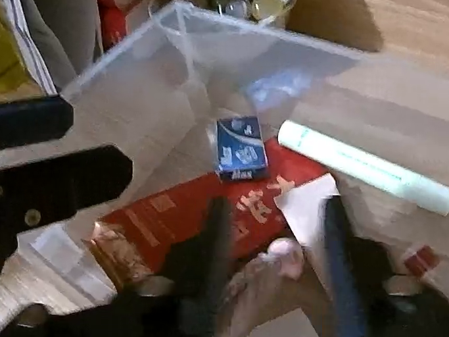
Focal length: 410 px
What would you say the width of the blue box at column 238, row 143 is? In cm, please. 2.8 centimetres
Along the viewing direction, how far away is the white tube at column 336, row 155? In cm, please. 22.2 centimetres
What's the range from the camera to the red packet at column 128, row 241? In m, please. 0.172 metres
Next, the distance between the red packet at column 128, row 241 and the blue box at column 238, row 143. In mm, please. 89 millimetres
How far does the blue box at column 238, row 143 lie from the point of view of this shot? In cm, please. 23.5 centimetres
